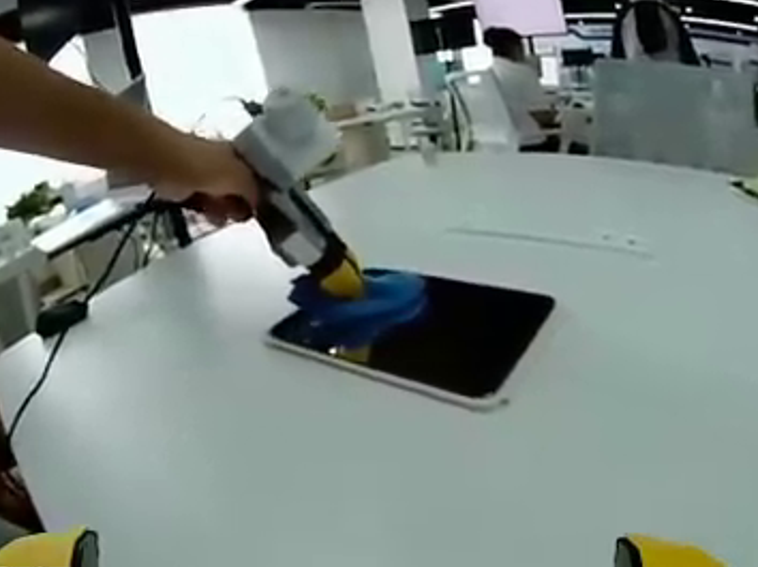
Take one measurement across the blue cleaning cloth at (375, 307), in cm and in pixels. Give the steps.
True size ≈ 10.6 cm
Endpoints: (306, 314), (424, 303)
Size in the image = sqrt((424 - 306)^2 + (314 - 303)^2) = 119 px
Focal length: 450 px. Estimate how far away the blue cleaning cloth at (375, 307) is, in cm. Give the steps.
Depth = focal length * true size / size in the image = 450 * 10.6 / 119 = 40.1 cm
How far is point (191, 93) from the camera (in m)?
4.300
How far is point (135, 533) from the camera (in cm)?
24.1
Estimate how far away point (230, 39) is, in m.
4.435
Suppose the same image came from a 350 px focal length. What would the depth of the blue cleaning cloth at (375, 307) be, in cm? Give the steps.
Depth = focal length * true size / size in the image = 350 * 10.6 / 119 = 31.2 cm
